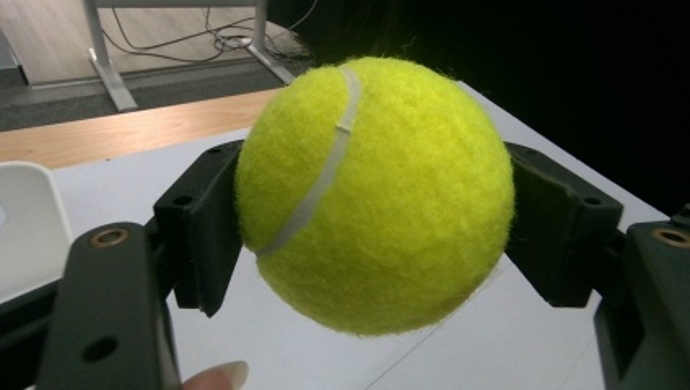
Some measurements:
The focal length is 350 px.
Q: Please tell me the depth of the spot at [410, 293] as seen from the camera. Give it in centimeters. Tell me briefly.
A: Around 6.2 cm.
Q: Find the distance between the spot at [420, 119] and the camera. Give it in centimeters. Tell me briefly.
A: About 5.8 cm.
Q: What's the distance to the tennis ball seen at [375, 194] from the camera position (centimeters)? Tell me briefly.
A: 5.6 cm.
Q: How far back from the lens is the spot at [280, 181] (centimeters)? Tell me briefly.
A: Depth: 6.2 cm.
